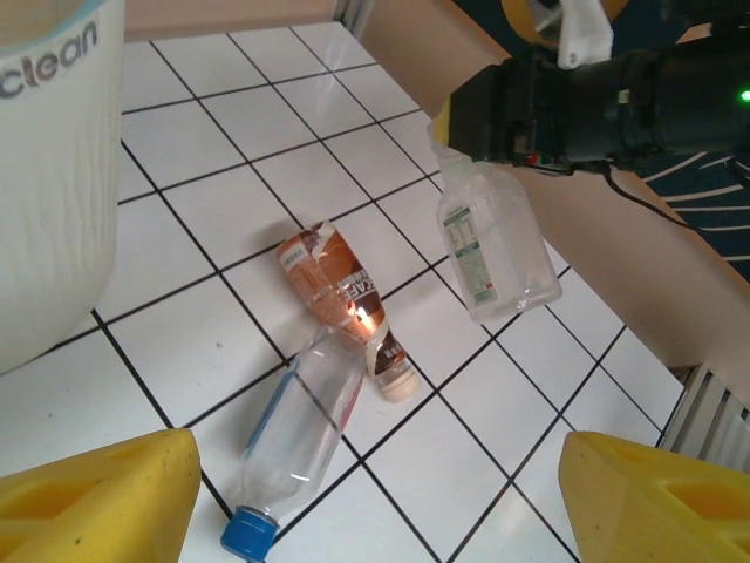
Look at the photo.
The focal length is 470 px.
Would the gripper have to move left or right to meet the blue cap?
left

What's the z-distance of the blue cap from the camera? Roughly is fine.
277 mm

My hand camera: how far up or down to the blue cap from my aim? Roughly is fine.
185 mm down

